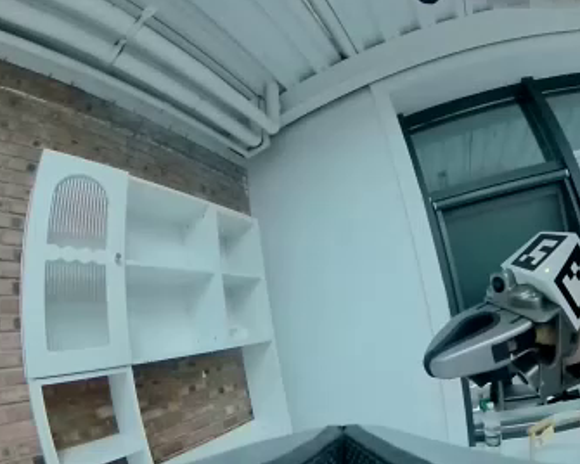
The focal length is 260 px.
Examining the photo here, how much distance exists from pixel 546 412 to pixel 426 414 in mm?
857

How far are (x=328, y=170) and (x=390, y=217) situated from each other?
0.53 meters

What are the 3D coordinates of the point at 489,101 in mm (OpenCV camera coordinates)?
(1357, -1034, 1540)

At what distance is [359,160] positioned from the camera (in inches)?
62.33

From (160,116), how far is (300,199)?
39.83 inches

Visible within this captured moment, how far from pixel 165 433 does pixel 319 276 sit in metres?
1.15

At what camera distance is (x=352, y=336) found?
131.6 cm

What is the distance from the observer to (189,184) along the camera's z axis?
1633 mm

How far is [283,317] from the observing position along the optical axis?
1.60 meters

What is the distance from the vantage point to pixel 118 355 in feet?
2.20

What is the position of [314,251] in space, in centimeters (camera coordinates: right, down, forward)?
(14.6, 11.9, 159.4)

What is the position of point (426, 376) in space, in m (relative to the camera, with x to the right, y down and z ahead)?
(0.675, 0.703, 1.041)

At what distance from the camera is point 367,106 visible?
1652 mm

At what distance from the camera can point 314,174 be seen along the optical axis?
68.80 inches

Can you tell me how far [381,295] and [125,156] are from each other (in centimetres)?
152.5

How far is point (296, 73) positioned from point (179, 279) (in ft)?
5.13

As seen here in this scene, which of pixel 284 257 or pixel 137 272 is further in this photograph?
pixel 284 257

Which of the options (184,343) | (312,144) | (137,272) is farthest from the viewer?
(312,144)

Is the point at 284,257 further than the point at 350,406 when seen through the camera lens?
Yes

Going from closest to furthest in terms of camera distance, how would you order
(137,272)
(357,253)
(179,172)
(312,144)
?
(137,272)
(357,253)
(179,172)
(312,144)

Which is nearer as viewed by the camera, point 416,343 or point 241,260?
point 416,343

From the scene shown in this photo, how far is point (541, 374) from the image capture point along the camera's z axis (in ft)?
0.50

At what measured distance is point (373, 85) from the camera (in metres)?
1.66
